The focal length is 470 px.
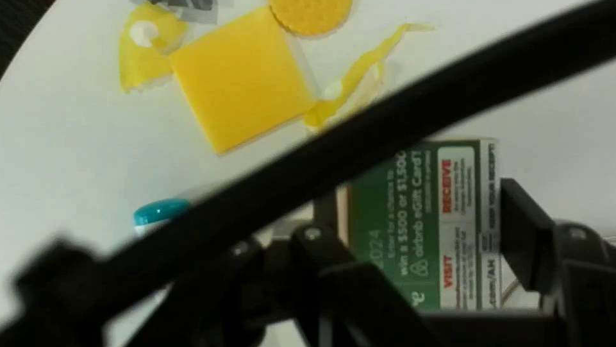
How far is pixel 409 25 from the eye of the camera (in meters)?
0.264

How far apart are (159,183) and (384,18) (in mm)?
163

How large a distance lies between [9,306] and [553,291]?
12.01 inches

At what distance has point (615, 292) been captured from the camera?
0.302 feet

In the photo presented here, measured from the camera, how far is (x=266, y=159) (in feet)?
0.906

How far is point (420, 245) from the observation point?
153mm

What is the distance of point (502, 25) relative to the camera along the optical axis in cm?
26.1

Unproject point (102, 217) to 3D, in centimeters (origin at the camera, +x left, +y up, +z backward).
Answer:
(12.1, -2.6, -28.5)

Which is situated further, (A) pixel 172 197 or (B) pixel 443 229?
(A) pixel 172 197

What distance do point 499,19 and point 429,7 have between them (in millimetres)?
41

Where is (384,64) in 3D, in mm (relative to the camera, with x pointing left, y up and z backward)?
(-44, 63, -267)

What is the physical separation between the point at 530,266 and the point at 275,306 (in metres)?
0.074

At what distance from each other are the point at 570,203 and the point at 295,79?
176 mm

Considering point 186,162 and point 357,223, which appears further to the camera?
point 186,162

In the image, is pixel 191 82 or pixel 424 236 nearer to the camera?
pixel 424 236

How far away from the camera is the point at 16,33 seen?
3.242 ft

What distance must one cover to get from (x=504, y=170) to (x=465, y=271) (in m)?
0.138

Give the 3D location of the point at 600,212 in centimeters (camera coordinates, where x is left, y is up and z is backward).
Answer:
(-17.2, -2.3, -27.2)

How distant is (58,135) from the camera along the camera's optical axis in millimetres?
280

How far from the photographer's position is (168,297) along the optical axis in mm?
101

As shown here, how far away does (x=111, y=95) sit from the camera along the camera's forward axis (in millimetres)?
276
